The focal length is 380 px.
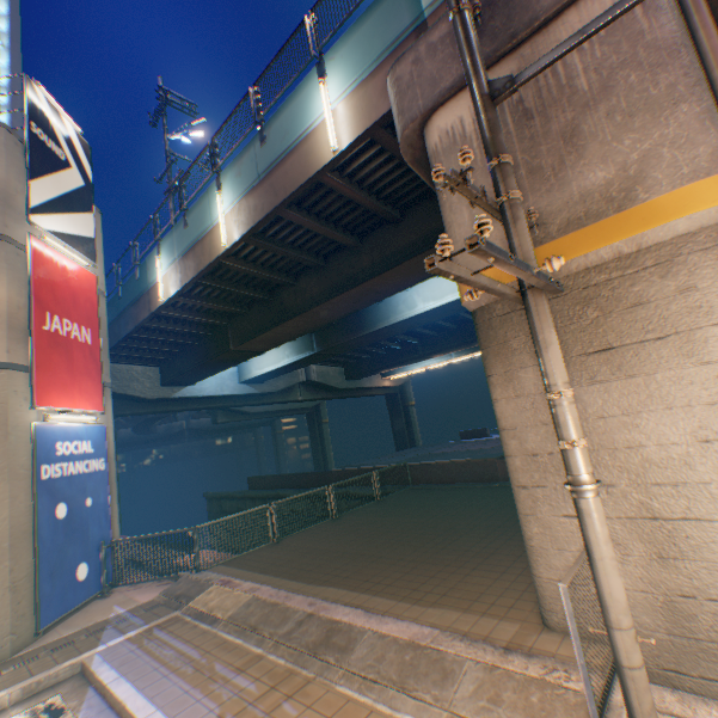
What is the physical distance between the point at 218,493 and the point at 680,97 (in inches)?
1214

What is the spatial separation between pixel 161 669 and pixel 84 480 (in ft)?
19.4

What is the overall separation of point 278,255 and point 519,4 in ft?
29.8

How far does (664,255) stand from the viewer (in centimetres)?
428

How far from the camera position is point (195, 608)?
795 cm

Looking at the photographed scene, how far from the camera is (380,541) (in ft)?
32.7

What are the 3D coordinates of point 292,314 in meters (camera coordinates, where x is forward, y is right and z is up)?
(15.32, -2.68, 1.78)

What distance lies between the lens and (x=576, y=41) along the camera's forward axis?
335cm

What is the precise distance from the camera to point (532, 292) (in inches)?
137

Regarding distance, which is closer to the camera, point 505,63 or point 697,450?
point 697,450

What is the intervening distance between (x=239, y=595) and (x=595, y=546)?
287 inches

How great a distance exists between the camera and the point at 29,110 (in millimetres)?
10077

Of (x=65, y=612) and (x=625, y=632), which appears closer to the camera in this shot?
(x=625, y=632)

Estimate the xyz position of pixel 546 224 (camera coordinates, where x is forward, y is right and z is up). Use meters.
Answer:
(5.05, 2.47, 1.78)

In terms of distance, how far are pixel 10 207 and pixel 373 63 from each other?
898cm

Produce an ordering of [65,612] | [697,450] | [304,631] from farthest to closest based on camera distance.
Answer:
[65,612], [304,631], [697,450]

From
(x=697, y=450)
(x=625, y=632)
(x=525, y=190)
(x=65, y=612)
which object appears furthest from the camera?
(x=65, y=612)

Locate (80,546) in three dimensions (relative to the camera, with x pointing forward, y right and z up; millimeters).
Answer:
(9378, -6884, -4635)

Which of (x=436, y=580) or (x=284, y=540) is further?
(x=284, y=540)

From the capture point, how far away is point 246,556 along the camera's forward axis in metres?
10.7

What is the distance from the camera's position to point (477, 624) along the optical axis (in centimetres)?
541

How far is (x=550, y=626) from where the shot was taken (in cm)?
502

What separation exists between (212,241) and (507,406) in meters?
11.1
